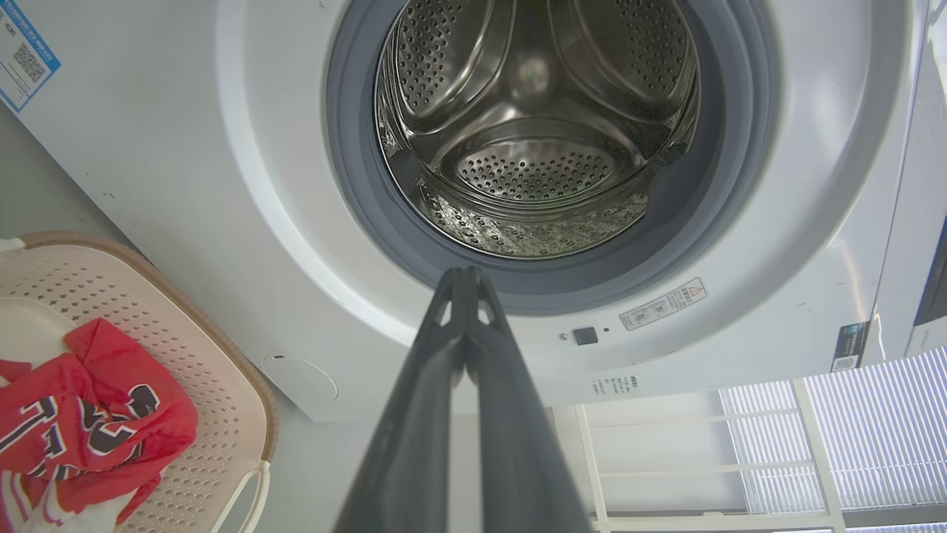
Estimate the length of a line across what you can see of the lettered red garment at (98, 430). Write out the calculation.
Real size ≈ 16.7 cm
Endpoints: (98, 319), (98, 502)
Size in pixels = 502 - 319 = 183 px
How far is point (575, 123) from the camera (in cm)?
63.8
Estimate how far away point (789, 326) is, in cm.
32.2
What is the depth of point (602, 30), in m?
0.537
